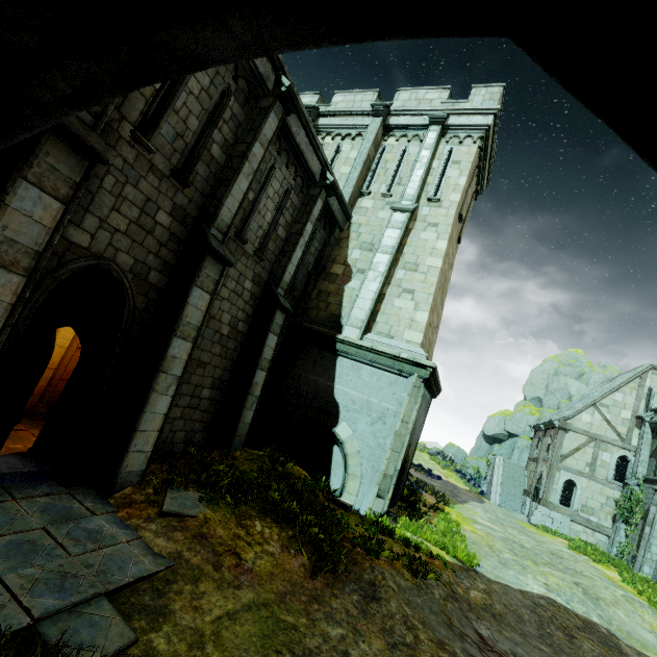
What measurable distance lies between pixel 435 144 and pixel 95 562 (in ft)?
52.7

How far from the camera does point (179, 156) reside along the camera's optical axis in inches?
273

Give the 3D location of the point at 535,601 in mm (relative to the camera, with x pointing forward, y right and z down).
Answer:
(9155, 5680, 7462)

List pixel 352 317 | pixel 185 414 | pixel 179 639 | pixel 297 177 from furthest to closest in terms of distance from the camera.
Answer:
pixel 352 317 → pixel 297 177 → pixel 185 414 → pixel 179 639

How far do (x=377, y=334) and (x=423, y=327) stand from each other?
1545mm

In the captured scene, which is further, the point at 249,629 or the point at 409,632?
the point at 409,632

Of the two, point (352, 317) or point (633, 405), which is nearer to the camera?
point (352, 317)

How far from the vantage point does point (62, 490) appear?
5.80 metres

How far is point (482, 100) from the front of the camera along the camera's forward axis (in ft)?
43.7

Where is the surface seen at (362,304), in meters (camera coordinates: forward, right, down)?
(11.59, 1.20, -0.84)

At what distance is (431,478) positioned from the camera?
27.7 m

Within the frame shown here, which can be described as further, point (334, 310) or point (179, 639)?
point (334, 310)

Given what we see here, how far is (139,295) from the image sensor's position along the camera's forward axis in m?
6.79

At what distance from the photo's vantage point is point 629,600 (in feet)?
40.0

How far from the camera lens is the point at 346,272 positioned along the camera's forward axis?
12.9 metres

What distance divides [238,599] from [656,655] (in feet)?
39.5

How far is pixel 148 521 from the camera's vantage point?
5.78 m

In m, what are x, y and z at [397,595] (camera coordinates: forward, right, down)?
(6.30, 1.30, 5.01)

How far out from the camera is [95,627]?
3678 mm

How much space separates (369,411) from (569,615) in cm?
738

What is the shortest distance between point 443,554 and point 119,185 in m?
11.6

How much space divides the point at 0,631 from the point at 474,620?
7870 mm

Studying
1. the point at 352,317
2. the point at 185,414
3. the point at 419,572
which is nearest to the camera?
the point at 419,572
